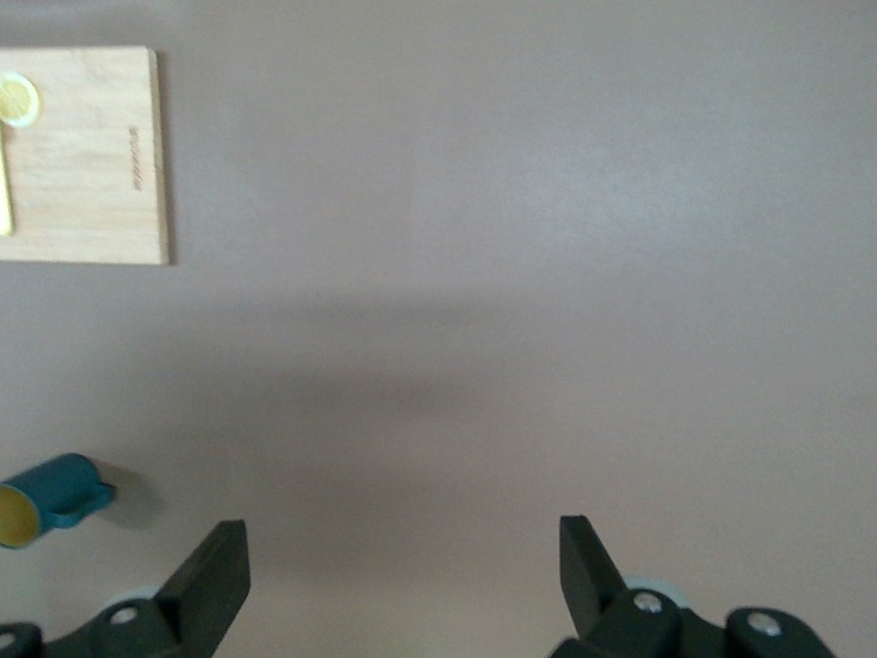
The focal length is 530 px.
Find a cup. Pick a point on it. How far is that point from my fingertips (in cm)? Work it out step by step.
Where the fingertips would meet: at (407, 524), depth ~ 16.4 cm
Cup: at (50, 496), depth ~ 61.2 cm
Ahead = object depth - fingertip depth = 61.2 - 16.4 = 44.8 cm
Right of the fingertips ~ -44.6 cm
Down from the fingertips ~ 13.4 cm
Straight-line distance = sqrt(ahead**2 + right**2 + down**2) = sqrt(44.8**2 + (-44.6)**2 + 13.4**2) = 64.6 cm
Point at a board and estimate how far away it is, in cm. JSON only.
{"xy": [82, 158], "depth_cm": 60.5}
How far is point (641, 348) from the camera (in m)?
0.570
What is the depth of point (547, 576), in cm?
62.7
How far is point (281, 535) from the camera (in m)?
0.670
